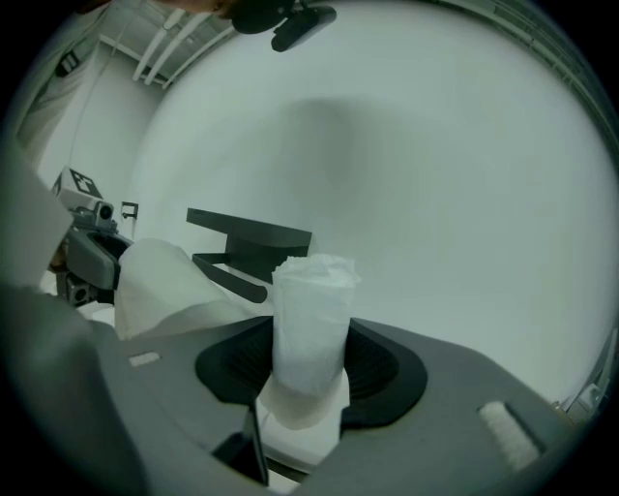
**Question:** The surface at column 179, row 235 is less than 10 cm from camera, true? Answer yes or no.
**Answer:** No.

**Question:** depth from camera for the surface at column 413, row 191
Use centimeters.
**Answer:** Estimated at 16.5 cm.

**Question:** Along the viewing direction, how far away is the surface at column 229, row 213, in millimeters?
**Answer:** About 259 mm.

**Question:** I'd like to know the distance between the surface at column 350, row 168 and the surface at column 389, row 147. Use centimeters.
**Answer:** 6.6 cm

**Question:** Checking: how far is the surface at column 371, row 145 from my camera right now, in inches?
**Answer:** About 7.1 in.

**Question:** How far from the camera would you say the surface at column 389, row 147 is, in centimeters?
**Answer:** Roughly 17.2 cm.

